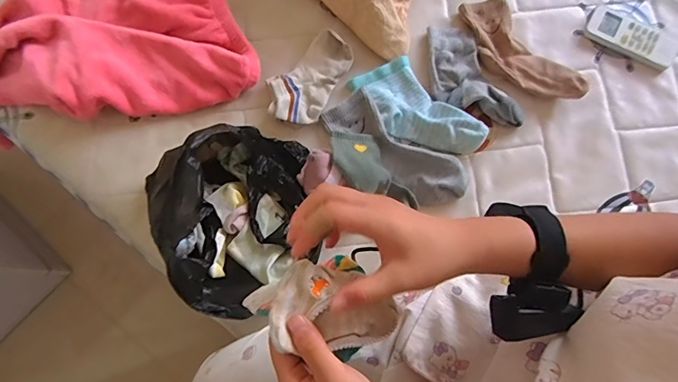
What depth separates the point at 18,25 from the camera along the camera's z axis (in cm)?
56.0

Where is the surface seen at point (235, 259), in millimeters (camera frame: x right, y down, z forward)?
(-134, 89, 565)

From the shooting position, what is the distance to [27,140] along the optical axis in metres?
0.624

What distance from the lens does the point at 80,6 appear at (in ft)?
2.028

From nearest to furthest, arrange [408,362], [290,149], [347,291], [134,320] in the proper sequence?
[347,291] → [408,362] → [290,149] → [134,320]

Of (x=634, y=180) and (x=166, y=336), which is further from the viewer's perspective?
(x=166, y=336)

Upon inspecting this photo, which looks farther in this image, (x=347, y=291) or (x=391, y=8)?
(x=391, y=8)

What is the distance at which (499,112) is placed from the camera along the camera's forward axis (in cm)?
59.4

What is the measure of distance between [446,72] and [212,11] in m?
0.344

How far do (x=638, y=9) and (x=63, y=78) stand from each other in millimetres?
822

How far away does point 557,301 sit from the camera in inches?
12.88

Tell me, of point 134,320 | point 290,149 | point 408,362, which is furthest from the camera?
point 134,320

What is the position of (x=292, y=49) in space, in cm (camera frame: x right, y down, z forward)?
(-7.1, -21.6, 66.3)

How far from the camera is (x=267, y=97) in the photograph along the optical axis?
632mm

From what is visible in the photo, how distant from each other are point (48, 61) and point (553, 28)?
2.303ft

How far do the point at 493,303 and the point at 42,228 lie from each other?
1.009m

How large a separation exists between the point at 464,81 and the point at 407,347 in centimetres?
38.0

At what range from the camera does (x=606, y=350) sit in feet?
0.851

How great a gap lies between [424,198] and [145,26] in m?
0.448

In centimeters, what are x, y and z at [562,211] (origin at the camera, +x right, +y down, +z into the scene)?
(30.5, 2.8, 58.9)

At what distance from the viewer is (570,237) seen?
0.338 metres

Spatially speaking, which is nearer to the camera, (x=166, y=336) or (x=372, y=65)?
(x=372, y=65)

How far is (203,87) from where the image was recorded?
0.604 metres
